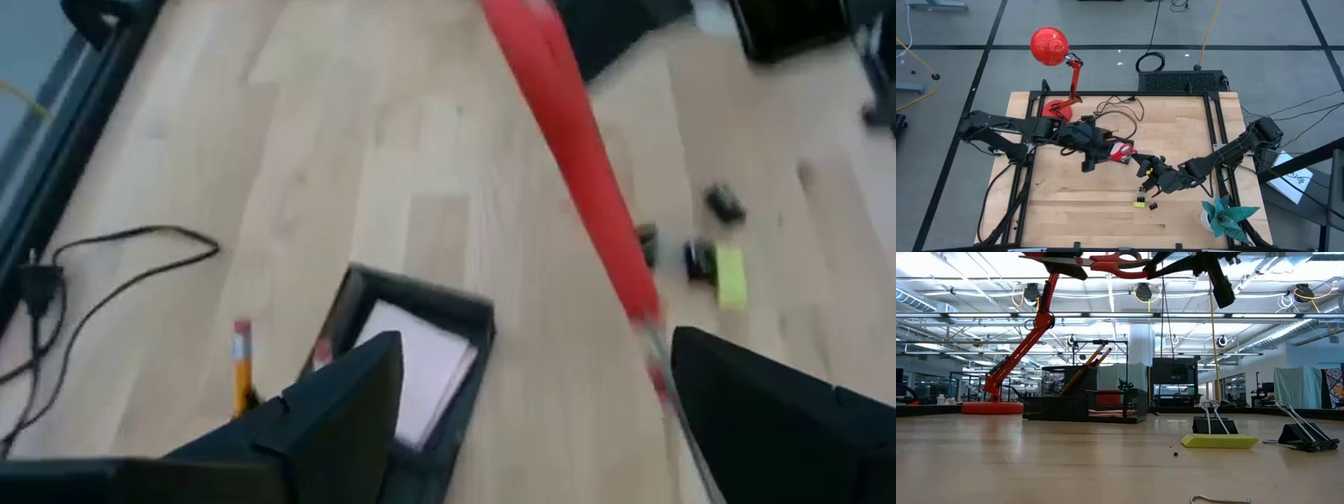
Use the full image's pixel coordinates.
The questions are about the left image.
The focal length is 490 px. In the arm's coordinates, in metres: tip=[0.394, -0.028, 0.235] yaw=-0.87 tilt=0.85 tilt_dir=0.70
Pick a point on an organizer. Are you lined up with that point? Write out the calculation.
Organizer: at (471, 317)
Going straight down, the gripper lands at: (505, 463)
Gap right in the picture ≈ -0.023 m
Gap up in the picture ≈ 0.091 m
Picture right, in the arm's axes = (cos(yaw), sin(yaw)) = (cos(-0.87), sin(-0.87)) = (0.645, -0.764)
Picture up, in the arm's axes = (-sin(yaw), cos(yaw)) = (0.764, 0.645)
Move = gap right × picture right + gap up × picture up = -0.023 × (0.645, -0.764) + 0.091 × (0.764, 0.645) = (0.055, 0.076) m
Target = tip + move = (0.394, -0.028) + (0.055, 0.076) = (0.449, 0.048) m
Distance to move = √(0.055² + 0.076²) = 0.094 m
Lined up (within 0.02 m)? 0.094 ≥ 0.02, so no
